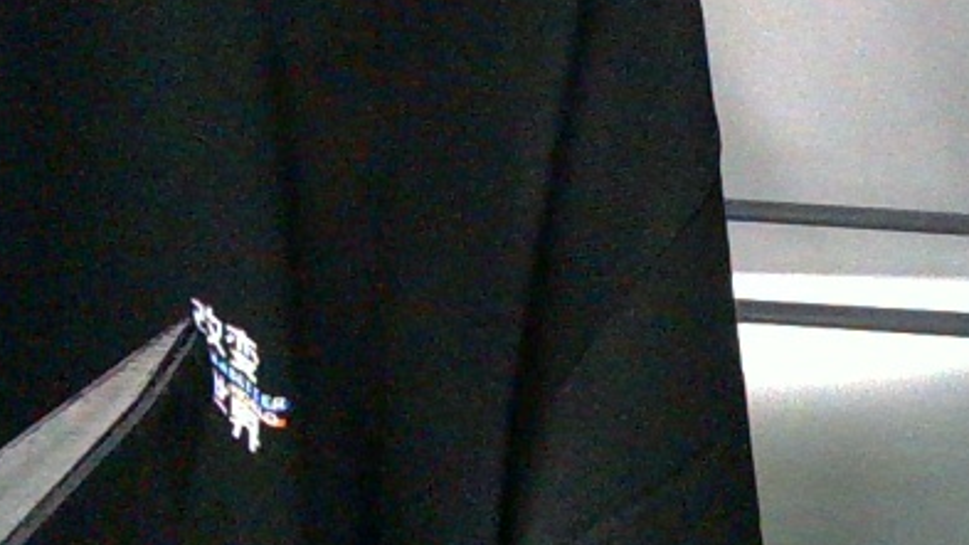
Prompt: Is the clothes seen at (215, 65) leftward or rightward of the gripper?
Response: Easy: left.

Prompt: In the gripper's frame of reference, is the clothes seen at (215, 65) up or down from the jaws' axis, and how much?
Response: Shift 2.8 cm down.

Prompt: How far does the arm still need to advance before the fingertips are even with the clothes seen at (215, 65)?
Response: Approx. 14.1 cm.

